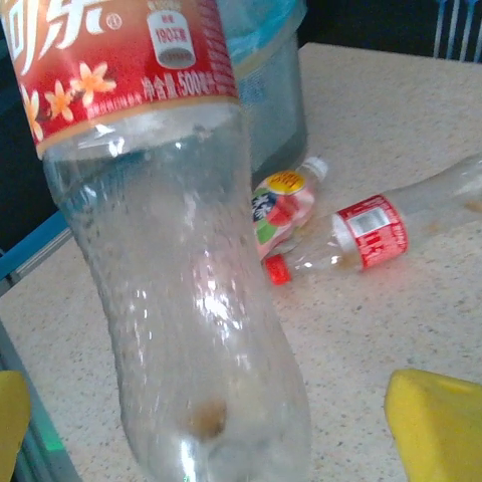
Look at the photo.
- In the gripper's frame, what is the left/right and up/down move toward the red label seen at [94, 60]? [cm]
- 2.6 centimetres to the left, 7.0 centimetres up
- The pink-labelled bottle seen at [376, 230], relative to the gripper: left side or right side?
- right
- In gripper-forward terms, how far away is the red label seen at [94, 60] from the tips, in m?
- 0.033 metres
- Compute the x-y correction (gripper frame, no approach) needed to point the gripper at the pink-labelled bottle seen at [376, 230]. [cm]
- 15.7 centimetres to the right, 7.3 centimetres down
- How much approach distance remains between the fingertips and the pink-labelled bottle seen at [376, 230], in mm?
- 258 millimetres
